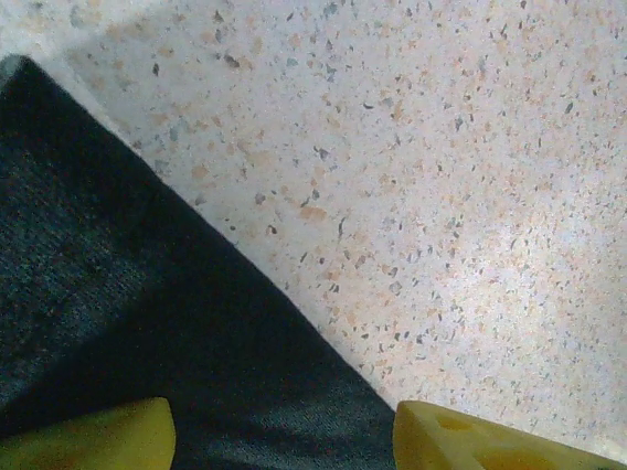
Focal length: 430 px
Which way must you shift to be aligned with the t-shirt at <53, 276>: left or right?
left
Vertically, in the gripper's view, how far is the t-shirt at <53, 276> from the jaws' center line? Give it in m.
0.037 m up
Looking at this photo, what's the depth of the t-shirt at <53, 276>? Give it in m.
0.075 m
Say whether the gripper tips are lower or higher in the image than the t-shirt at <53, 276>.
lower
